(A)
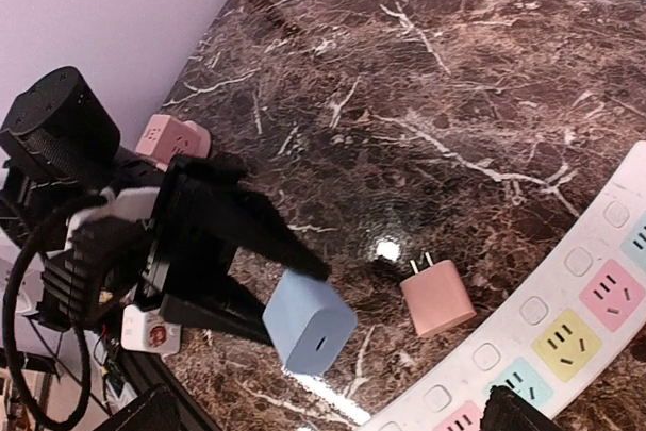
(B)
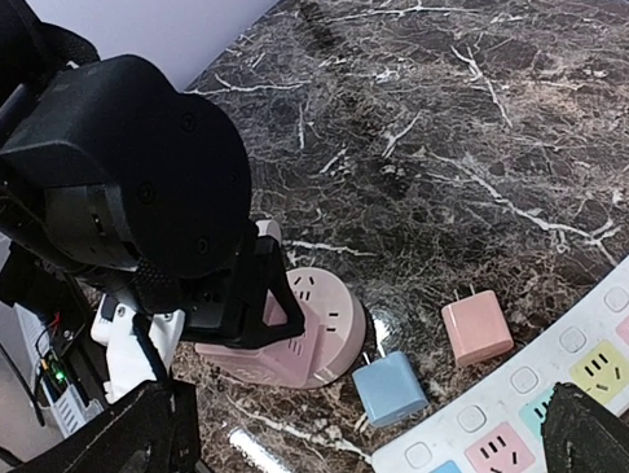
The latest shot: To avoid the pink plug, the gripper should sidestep left.
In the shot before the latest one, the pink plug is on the left.
